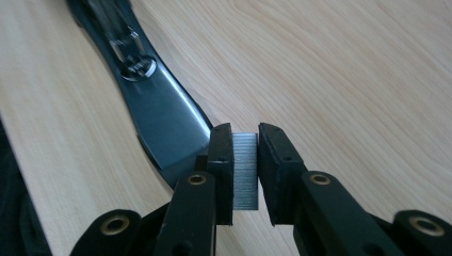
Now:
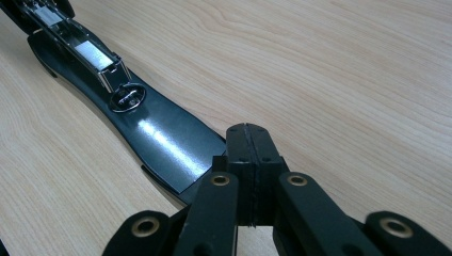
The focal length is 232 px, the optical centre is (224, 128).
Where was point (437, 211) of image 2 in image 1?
hidden
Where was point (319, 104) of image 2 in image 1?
[317, 116]
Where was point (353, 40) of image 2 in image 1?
[381, 54]
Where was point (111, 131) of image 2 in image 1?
[120, 95]
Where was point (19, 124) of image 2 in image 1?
[44, 67]
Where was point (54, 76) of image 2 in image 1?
[79, 26]
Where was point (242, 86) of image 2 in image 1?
[249, 79]
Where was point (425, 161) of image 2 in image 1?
[394, 198]
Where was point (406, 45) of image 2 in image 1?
[436, 74]
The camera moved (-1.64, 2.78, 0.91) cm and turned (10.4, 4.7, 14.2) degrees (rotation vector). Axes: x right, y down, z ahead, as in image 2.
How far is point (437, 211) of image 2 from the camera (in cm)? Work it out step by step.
Match in image 1: hidden, so can't triangulate
Depth ≈ 14.0 cm
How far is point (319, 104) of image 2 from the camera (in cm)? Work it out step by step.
Match in image 1: (317, 116)
Lens distortion: small
Corrected for the turn = (317, 116) rotated by (-10.4, -4.7, -14.2) degrees = (295, 138)
Shift in y = 138 − 104 = 34 px
Pixels from centre = 138 − 128 = 10 px
Depth = (focal length × move down − pixels from centre × move ahead) ÷ shift = (232 × 2.78 − 10 × 0.91) ÷ 34 = (644.96 − 9.1) ÷ 34 = 635.86 ÷ 34 = 18.7 cm
